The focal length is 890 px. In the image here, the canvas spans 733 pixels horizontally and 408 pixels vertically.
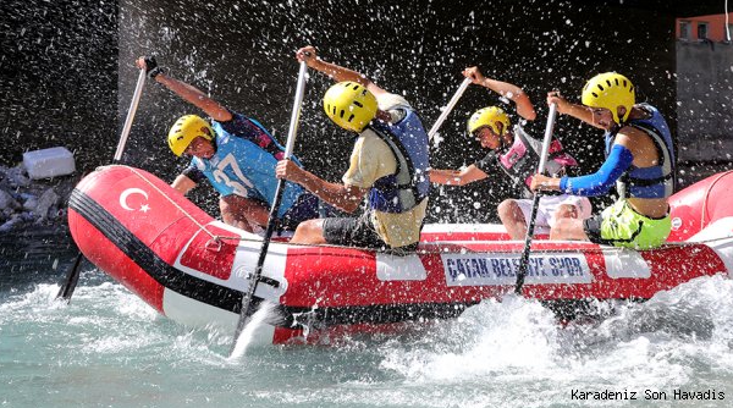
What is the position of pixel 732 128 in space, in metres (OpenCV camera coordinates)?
(6.87, -1.41, 16.76)

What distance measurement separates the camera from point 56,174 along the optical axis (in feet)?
39.6

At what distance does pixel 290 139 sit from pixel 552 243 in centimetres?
189

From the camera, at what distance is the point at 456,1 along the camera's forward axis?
42.6 ft

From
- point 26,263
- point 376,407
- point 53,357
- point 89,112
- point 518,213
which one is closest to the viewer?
point 376,407

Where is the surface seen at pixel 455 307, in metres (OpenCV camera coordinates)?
(0.55, 0.64, 5.52)

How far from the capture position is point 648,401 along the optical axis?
14.7 feet

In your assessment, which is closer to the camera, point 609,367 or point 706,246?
point 609,367

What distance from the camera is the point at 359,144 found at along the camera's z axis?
16.9 feet

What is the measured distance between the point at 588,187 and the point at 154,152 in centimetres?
746

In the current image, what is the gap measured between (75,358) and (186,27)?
7115 millimetres

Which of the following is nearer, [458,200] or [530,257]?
[530,257]

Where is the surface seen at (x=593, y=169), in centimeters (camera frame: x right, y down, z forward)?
(370, -57, 1456)

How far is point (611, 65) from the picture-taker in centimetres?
1451

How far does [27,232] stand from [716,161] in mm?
12076

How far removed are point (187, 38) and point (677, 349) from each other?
8.17m

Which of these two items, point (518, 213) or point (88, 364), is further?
point (518, 213)

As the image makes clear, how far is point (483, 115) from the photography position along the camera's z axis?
688cm

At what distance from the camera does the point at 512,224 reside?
675 cm

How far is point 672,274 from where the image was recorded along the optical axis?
231 inches

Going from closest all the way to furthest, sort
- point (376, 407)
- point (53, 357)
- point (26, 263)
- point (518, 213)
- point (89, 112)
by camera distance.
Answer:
point (376, 407) < point (53, 357) < point (518, 213) < point (26, 263) < point (89, 112)

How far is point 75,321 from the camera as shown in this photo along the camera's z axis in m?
6.28

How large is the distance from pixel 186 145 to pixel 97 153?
6.68 meters
